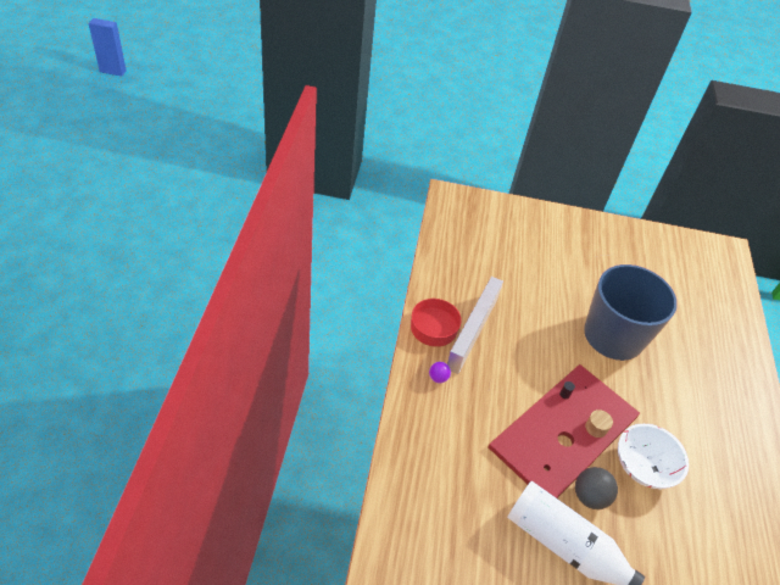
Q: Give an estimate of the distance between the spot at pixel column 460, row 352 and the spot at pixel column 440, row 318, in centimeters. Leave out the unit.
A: 11.0
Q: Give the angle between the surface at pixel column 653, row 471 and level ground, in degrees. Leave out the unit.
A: 0
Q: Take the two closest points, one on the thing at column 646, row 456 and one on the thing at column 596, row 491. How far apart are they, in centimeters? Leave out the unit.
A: 2.6
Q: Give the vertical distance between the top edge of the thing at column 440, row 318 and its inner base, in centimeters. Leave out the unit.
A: 2.2
